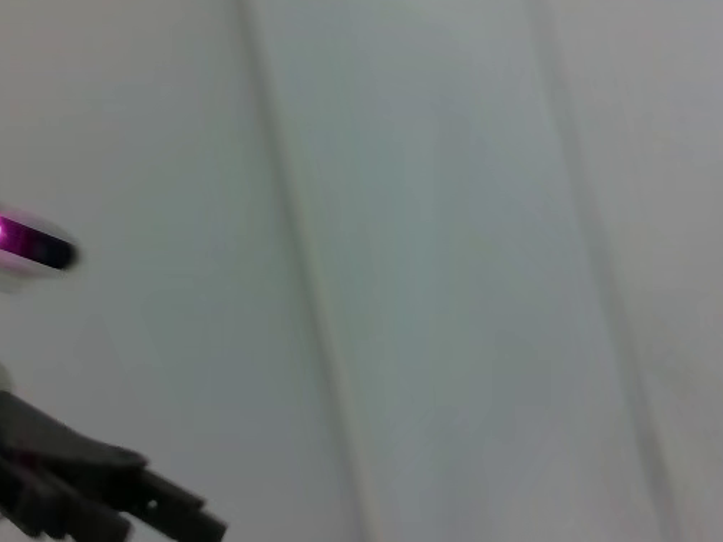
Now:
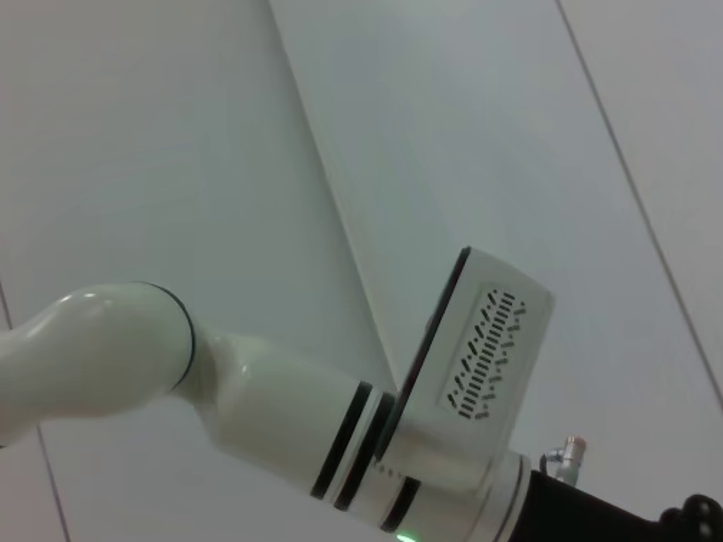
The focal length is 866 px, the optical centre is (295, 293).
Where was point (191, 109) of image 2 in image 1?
[127, 18]
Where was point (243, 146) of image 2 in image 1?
[181, 62]
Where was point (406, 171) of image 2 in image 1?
[348, 103]
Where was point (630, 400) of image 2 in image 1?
[548, 360]
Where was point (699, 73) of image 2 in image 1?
[646, 31]
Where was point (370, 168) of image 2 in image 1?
[313, 96]
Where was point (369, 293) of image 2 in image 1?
[305, 226]
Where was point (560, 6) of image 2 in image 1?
out of view
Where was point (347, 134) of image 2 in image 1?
[292, 57]
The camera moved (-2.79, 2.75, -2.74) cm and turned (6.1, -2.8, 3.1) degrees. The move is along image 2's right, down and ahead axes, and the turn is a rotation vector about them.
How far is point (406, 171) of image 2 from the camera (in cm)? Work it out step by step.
Same point in image 1: (348, 103)
Lens distortion: small
With the camera's turn undone = (348, 103) rotated by (-6.1, 2.8, -3.1) degrees = (382, 194)
Parallax in x = 382 - 406 = -24 px
Pixels from centre = 382 - 295 = 87 px
Depth = (focal length * move right - pixels from centre * move ahead) / parallax = (866 * (-2.79) - 87 * (-2.74)) / (-24) = (-2416.14 - (-238.38)) / (-24) = -2177.76 / (-24) = 90.7 cm
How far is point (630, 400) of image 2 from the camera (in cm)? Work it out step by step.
Same point in image 1: (548, 360)
Lens distortion: small
With the camera's turn undone = (548, 360) rotated by (-6.1, 2.8, -3.1) degrees = (604, 440)
Parallax in y = 440 - 400 = 40 px
Pixels from centre = 440 - 293 = 147 px
Depth = (focal length * move down - pixels from centre * move ahead) / parallax = (866 * 2.75 - 147 * (-2.74)) / 40 = (2381.5 - (-402.78)) / 40 = 2784.28 / 40 = 69.6 cm
